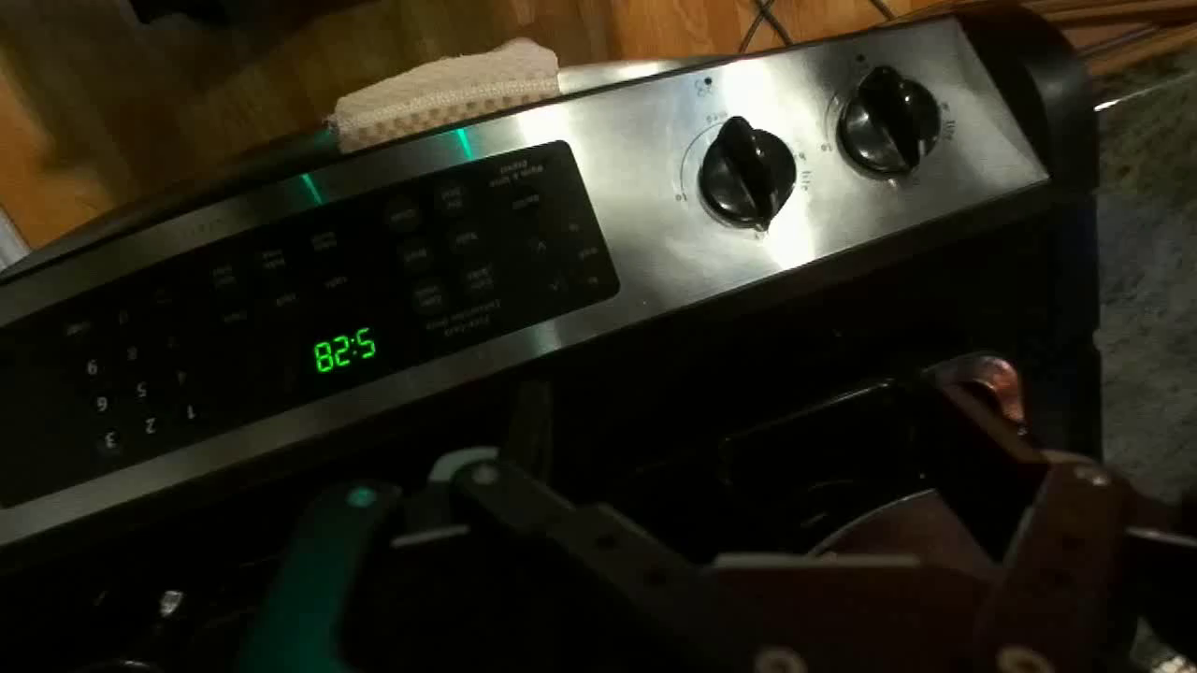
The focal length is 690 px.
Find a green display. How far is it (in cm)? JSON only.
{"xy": [351, 349], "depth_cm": 32.8}
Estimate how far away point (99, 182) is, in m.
1.085
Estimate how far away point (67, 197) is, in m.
1.086
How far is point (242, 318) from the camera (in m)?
0.331
